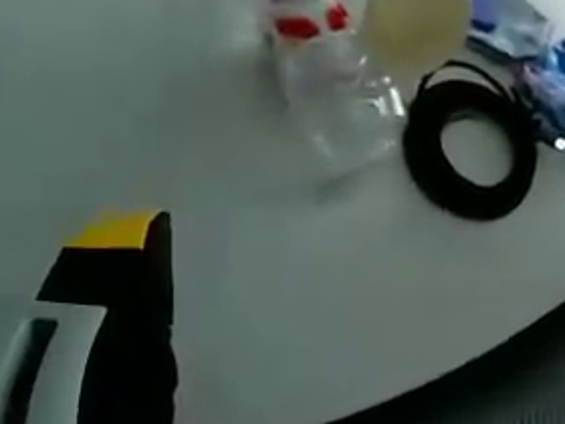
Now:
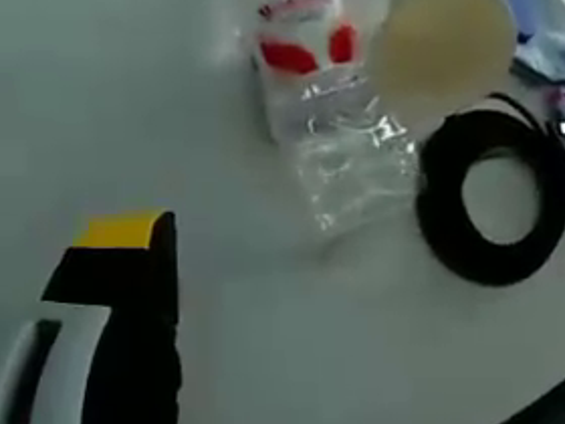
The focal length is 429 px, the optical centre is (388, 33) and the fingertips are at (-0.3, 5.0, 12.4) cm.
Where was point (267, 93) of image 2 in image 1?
[280, 61]
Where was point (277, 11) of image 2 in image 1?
out of view
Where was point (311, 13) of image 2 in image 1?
out of view
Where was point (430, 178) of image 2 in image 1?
[412, 133]
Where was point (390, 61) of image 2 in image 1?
[375, 43]
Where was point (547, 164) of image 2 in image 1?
[517, 125]
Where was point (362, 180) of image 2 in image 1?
[360, 130]
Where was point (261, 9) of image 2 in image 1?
out of view
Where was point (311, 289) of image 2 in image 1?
[312, 227]
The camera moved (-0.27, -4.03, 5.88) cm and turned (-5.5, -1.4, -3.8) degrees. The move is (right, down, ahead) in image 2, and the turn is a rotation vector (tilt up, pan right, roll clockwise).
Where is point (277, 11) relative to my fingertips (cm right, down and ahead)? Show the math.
Match in image 1: out of view, so can't triangulate
Depth by eye: about 19.3 cm
Right of the camera = (x - centre x) * depth / focal length = (277 - 388) * 19.3 / 429 = -5.0 cm
Down from the camera = (y - centre y) * depth / focal length = (11 - 33) * 19.3 / 429 = -1.0 cm
Offset = (right, down, depth) - fingertips = (-5.0, -1.0, 19.3) - (-0.3, 5.0, 12.4) = (-4.7, -6.0, 6.9) cm
Is that point where the fingertips would close? no
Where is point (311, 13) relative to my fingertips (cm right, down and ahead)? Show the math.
Match in image 1: out of view, so can't triangulate
Depth by eye: about 19.6 cm
Right of the camera = (x - centre x) * depth / focal length = (311 - 388) * 19.6 / 429 = -3.5 cm
Down from the camera = (y - centre y) * depth / focal length = (13 - 33) * 19.6 / 429 = -0.9 cm
Offset = (right, down, depth) - fingertips = (-3.5, -0.9, 19.6) - (-0.3, 5.0, 12.4) = (-3.2, -5.9, 7.2) cm
Is that point where the fingertips would close? no
